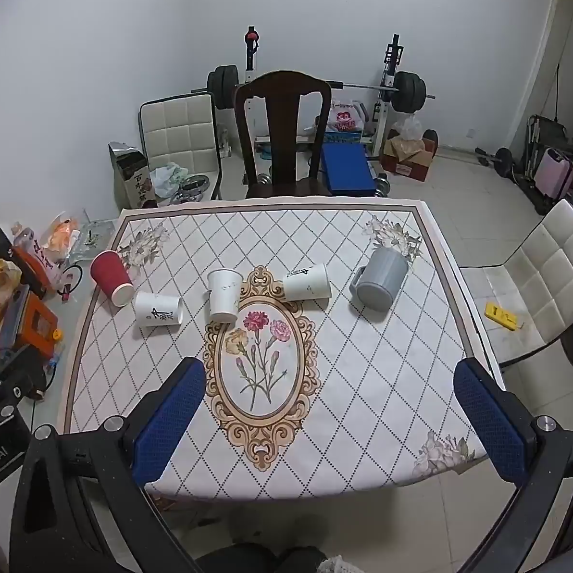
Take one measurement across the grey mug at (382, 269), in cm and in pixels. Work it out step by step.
True size ≈ 12.8 cm
Edge pixels: (365, 304), (393, 248)
Apparent size = √((393 - 365)² + (304 - 248)²) = 63 px
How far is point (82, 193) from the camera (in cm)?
76.8
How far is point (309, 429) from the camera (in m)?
0.443
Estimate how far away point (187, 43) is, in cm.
146.4
